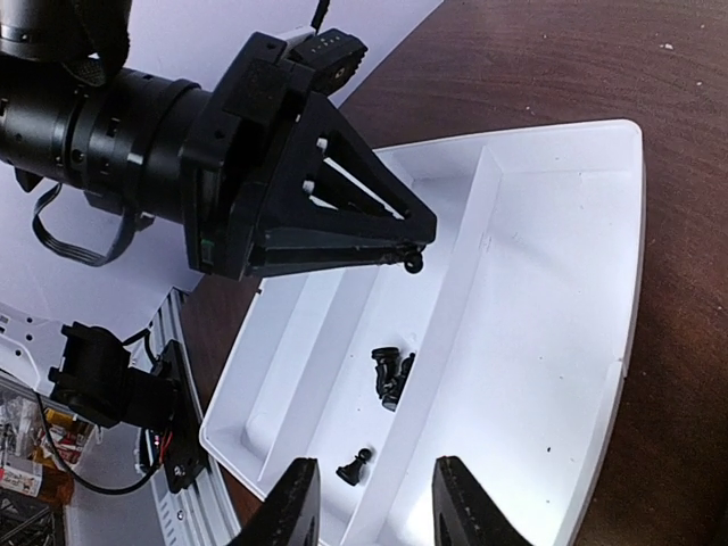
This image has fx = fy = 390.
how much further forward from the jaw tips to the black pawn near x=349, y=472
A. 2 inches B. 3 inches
B
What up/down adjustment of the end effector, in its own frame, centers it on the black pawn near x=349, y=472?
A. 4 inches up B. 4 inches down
B
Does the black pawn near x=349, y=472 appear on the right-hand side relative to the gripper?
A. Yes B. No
B
